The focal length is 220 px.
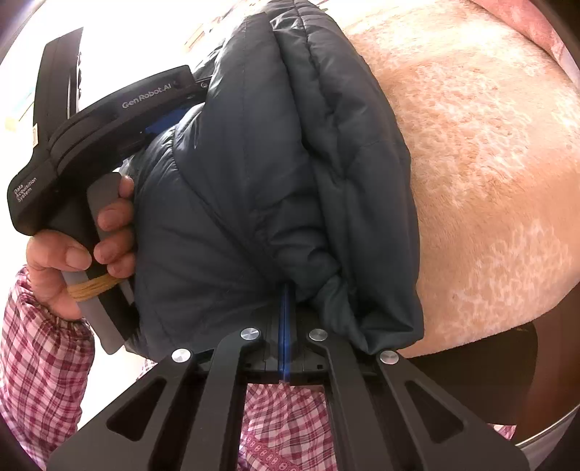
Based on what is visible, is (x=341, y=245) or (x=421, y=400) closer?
(x=421, y=400)

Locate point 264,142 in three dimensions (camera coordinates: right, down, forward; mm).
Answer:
(-10, -41, 91)

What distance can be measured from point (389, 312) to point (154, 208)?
135 millimetres

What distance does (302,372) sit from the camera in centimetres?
6.4

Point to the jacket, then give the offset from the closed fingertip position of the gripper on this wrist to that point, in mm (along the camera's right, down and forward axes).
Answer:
[272,163], offset (-8, -68, -38)

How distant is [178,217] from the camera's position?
11.0cm

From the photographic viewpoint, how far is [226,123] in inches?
3.64

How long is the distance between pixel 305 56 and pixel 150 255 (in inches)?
5.60

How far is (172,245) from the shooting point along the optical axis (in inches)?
4.43

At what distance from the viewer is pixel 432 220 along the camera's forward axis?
0.414 ft

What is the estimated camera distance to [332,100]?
3.31 inches

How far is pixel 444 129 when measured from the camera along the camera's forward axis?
4.95 inches

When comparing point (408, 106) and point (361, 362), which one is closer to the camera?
point (361, 362)

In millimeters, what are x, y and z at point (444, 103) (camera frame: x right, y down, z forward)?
(130, -110, 126)

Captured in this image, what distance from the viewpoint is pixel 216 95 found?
91mm

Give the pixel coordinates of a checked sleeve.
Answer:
[39,355]

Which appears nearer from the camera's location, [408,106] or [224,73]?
[224,73]

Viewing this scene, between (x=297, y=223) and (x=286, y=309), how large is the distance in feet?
0.124

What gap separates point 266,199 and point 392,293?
0.065 meters
